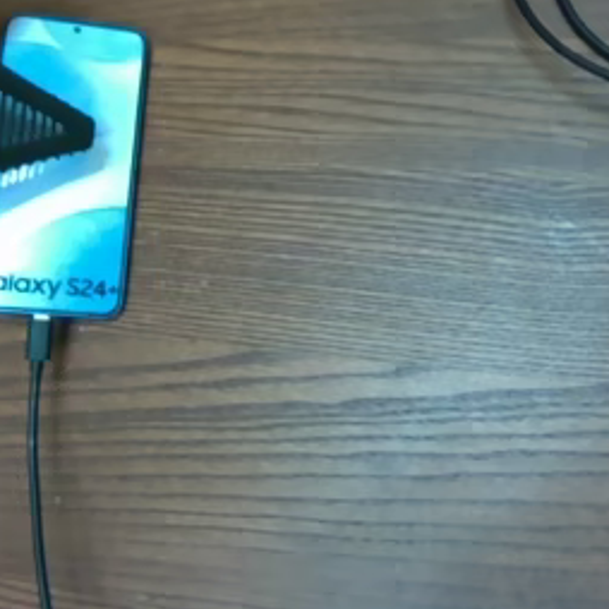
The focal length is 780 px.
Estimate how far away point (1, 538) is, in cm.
37.9
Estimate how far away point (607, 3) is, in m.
0.379
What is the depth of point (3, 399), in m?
0.398
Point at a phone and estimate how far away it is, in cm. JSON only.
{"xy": [49, 243], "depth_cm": 39.2}
